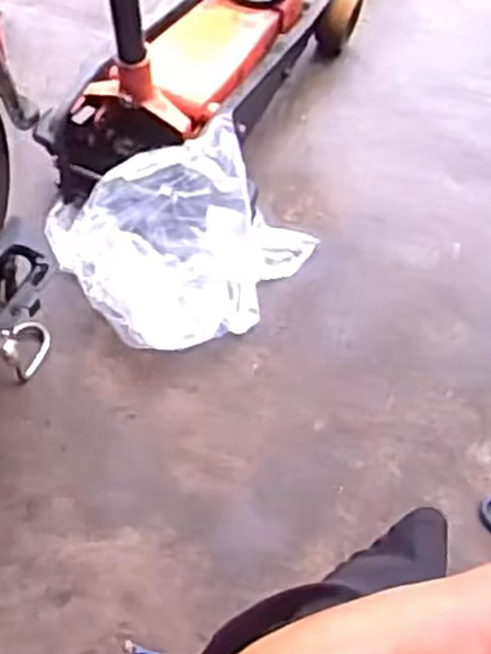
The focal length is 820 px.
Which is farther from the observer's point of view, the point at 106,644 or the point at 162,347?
the point at 162,347

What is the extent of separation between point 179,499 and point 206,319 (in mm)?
240

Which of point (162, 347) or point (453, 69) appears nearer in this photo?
point (162, 347)

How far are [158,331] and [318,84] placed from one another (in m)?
0.602

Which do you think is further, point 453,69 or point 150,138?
point 453,69

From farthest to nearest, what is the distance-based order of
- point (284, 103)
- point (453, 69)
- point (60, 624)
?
point (453, 69), point (284, 103), point (60, 624)

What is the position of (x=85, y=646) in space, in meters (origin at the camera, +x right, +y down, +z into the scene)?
(-0.170, 0.339, 0.822)

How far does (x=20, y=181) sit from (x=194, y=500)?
60.1 centimetres

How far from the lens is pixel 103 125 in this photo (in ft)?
3.613

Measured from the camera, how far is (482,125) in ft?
4.663

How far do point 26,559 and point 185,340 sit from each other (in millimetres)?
325

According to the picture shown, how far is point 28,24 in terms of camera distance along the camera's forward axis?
1.381 metres

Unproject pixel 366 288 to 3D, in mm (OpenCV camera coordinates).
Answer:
(160, -47, 1128)

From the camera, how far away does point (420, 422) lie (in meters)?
1.005

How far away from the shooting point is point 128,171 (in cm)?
104.1

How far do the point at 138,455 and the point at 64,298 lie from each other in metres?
0.246

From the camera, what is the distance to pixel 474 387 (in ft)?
3.587

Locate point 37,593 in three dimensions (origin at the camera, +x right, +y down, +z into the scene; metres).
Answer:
(-0.227, 0.289, 0.848)

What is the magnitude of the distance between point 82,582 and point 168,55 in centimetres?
72.5

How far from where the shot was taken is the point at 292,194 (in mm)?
1244

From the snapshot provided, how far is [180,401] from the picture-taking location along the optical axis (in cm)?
101.8

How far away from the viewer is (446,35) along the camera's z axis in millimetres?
1500

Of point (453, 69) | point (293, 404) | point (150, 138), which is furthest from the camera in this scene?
point (453, 69)
